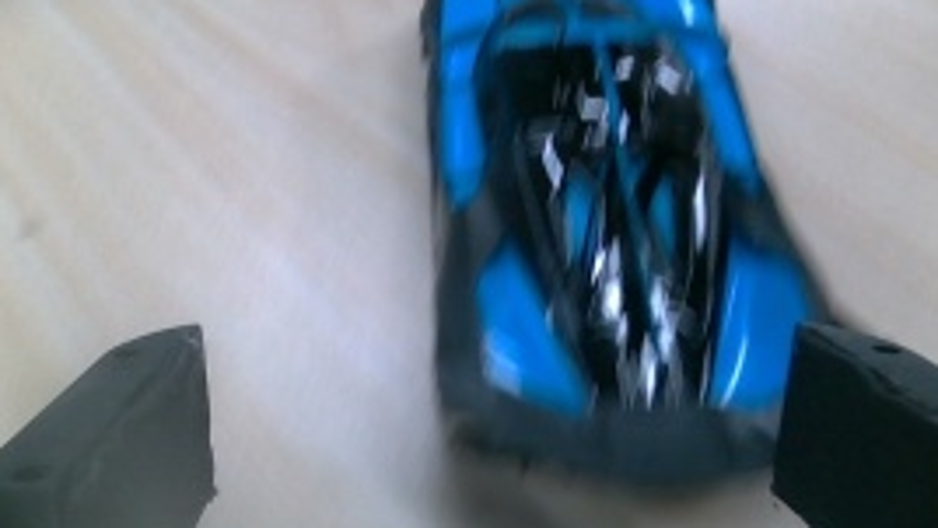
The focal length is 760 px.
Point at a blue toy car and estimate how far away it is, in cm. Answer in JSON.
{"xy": [631, 291], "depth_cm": 12.3}
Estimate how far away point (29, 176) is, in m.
0.181
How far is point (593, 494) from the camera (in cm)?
13.7
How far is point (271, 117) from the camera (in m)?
0.188
